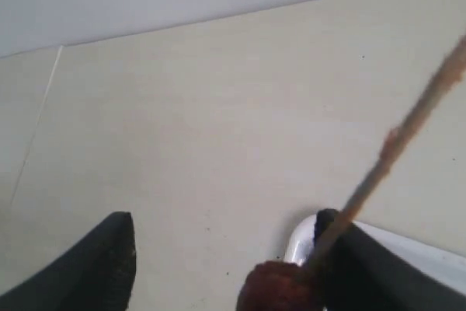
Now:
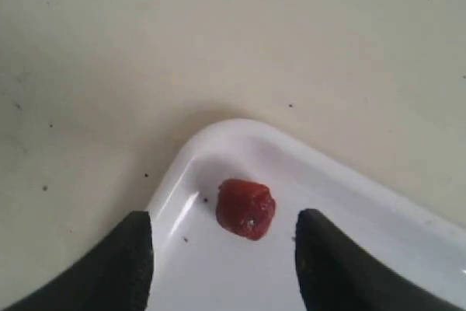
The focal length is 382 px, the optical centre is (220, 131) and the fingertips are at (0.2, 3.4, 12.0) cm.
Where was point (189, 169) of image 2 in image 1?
[297, 249]
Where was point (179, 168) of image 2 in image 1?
[292, 248]
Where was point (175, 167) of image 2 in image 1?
[289, 248]
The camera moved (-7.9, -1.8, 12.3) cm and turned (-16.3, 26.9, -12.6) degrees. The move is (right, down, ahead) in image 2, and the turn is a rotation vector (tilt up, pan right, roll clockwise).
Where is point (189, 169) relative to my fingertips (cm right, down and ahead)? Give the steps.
In image 1: (297, 249)
Lens distortion: small
With the camera's turn undone = (297, 249) rotated by (16.3, -26.9, 12.6) degrees = (99, 131)
Shift in x = 99 - 189 = -90 px
Pixels from centre = 99 - 220 = -121 px
Depth = (focal length × move right - pixels from centre × move ahead) / shift = (382 × (-7.9) - (-121) × 12.3) / (-90) = (-3017.8 - (-1488.3)) / (-90) = -1529.5 / (-90) = 17.0 cm
Right of the camera = (x - centre x) × depth / focal length = (189 - 220) × 17.0 / 382 = -1.4 cm
Down from the camera = (y - centre y) × depth / focal length = (169 - 131) × 17.0 / 382 = 1.7 cm
From the fingertips = (right, down, depth) - fingertips = (-1.4, 1.7, 17.0) - (0.2, 3.4, 12.0) = (-1.6, -1.7, 5.0) cm
Between the fingers? no
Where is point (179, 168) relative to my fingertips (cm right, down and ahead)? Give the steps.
In image 1: (292, 248)
Lens distortion: small
With the camera's turn undone = (292, 248) rotated by (16.3, -26.9, 12.6) degrees = (94, 129)
Shift in x = 94 - 179 = -85 px
Pixels from centre = 94 - 220 = -126 px
Depth = (focal length × move right - pixels from centre × move ahead) / shift = (382 × (-7.9) - (-126) × 12.3) / (-85) = (-3017.8 - (-1549.8)) / (-85) = -1468 / (-85) = 17.3 cm
Right of the camera = (x - centre x) × depth / focal length = (179 - 220) × 17.3 / 382 = -1.9 cm
Down from the camera = (y - centre y) × depth / focal length = (168 - 131) × 17.3 / 382 = 1.7 cm
From the fingertips = (right, down, depth) - fingertips = (-1.9, 1.7, 17.3) - (0.2, 3.4, 12.0) = (-2.1, -1.7, 5.3) cm
Between the fingers? no
